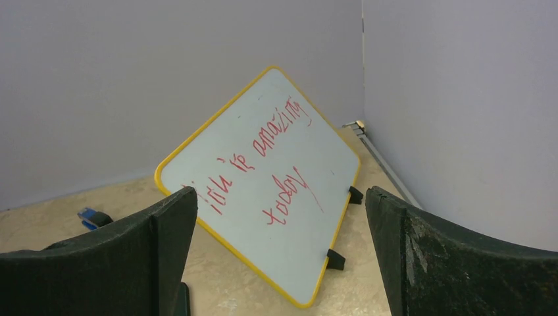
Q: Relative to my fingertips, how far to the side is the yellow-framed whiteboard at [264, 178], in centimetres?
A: Best guess: 2.9 centimetres to the left.
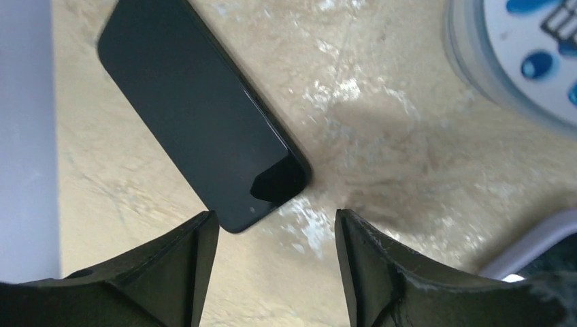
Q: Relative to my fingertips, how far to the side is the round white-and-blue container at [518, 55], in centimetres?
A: Best guess: 4.8 centimetres to the right.
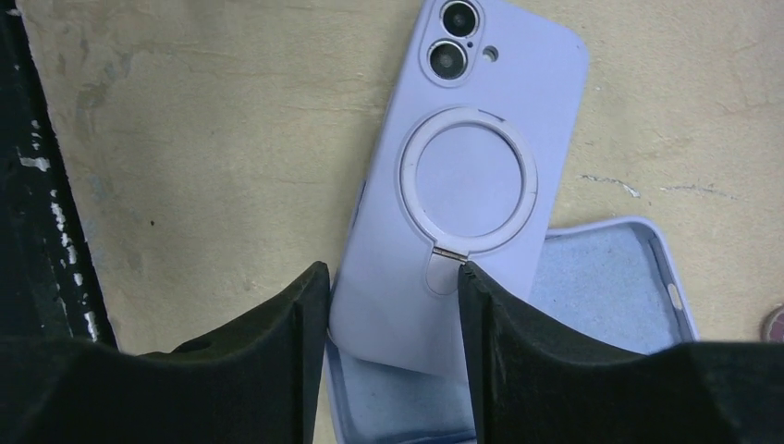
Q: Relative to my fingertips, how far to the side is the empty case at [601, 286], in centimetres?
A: Best guess: 9.0 centimetres to the right.
